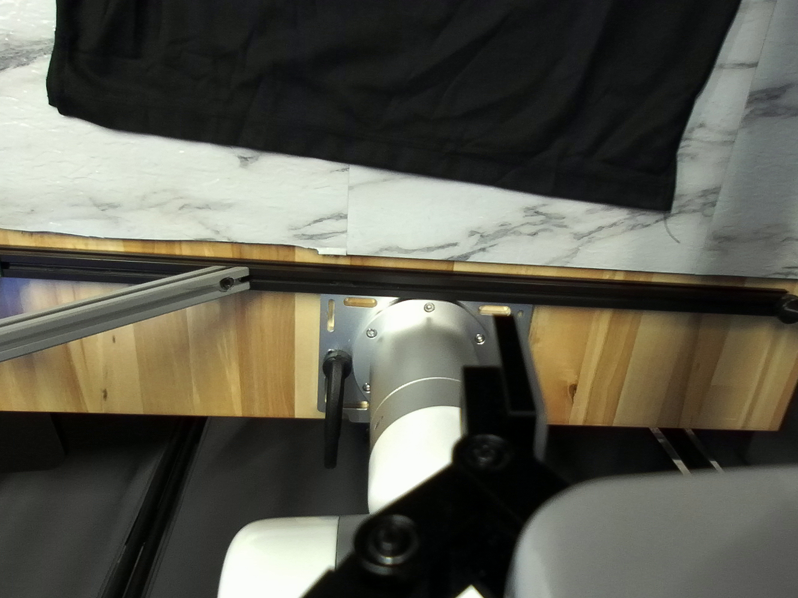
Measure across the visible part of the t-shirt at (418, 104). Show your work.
Actual span ≈ 47.1 cm
Edge pixels: (52, 104), (692, 104)
Apparent span = 692 − 52 = 640 px
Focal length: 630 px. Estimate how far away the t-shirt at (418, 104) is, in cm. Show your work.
Distance = focal length × actual span / apparent span = 630 × 47.1 / 640 = 46.4 cm
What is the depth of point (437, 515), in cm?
10.1
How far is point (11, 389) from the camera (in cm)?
56.0
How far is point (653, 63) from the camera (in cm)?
47.0
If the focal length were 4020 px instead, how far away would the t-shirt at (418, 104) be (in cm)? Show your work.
Distance = focal length × actual span / apparent span = 4020 × 47.1 / 640 = 295.8 cm
